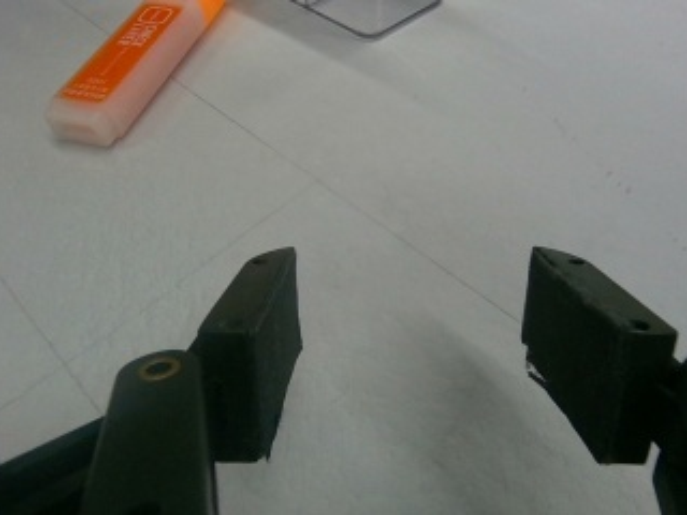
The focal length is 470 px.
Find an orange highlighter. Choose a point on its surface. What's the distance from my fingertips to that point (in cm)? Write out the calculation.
Where the fingertips would meet: pixel (407, 284), depth ≈ 11.2 cm
Orange highlighter: pixel (97, 104), depth ≈ 16.2 cm
Forward = object depth - fingertip depth = 16.2 - 11.2 = 5.0 cm
Right of the fingertips ≈ -10.4 cm
Down from the fingertips ≈ -6.0 cm
Distance = √(forward² + right² + down²) = √(5.0² + (-10.4)² + (-6.0)²) = 13.0 cm
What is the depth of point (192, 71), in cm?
19.9
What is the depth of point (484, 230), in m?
0.151
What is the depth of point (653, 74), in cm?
20.4
